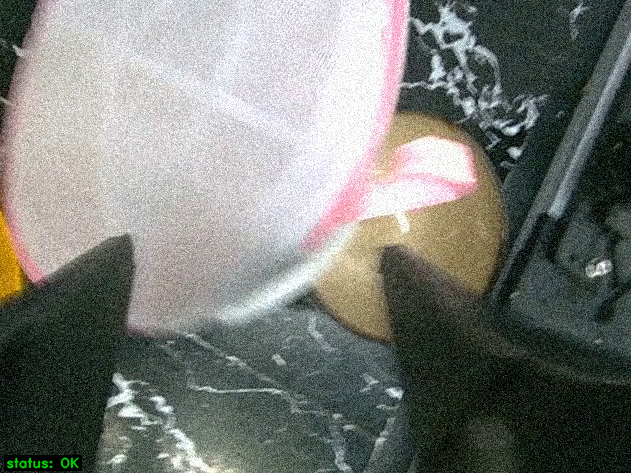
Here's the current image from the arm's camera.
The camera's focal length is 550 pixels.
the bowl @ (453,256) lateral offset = 11.4cm right.
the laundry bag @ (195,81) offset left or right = 1.8cm left.
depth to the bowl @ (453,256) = 32.9cm.
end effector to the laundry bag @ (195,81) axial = 3.7cm.
